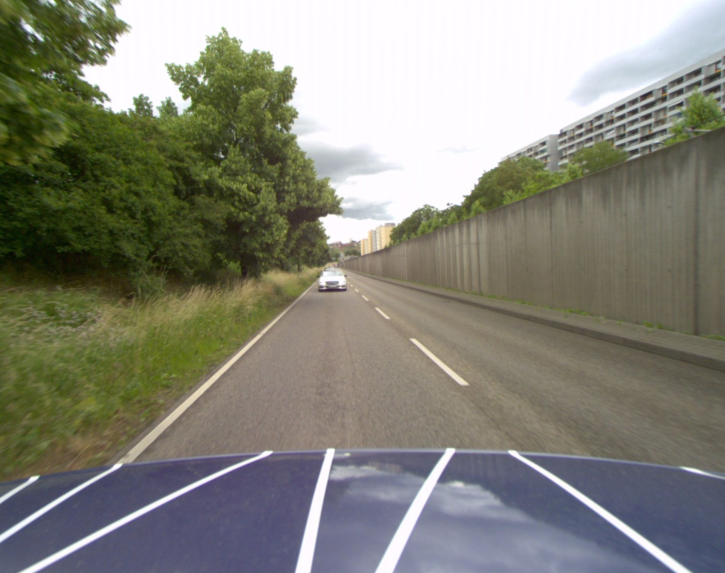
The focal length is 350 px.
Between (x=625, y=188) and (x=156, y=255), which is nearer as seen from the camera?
(x=625, y=188)

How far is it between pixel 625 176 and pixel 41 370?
1029 cm

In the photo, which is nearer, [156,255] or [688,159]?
[688,159]

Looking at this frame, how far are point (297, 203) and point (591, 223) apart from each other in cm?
1011

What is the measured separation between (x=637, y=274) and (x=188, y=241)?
11.2 meters

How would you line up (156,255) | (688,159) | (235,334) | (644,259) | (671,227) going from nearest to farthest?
(688,159) → (671,227) → (644,259) → (235,334) → (156,255)

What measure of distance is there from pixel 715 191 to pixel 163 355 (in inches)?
356

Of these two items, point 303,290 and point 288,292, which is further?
point 303,290

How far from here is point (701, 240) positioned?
20.5 ft

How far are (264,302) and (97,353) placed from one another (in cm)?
796

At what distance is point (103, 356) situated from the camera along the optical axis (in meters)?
4.92

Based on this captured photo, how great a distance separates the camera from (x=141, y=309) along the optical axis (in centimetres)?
791

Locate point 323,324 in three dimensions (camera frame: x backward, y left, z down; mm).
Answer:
(-10543, 1208, 1129)

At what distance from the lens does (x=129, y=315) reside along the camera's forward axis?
7.11 metres

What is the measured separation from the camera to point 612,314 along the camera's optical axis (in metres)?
8.33

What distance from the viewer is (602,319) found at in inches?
340

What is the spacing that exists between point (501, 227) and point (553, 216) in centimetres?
295

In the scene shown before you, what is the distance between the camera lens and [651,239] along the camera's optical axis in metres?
7.13

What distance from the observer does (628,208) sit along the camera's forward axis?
7.59 m

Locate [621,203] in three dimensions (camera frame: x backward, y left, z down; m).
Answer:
(-7.76, -5.27, -1.72)

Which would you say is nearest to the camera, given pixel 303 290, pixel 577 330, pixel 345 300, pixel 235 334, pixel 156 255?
pixel 577 330

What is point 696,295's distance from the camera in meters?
6.46

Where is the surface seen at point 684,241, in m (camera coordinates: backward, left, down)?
(-6.55, -5.43, -0.79)
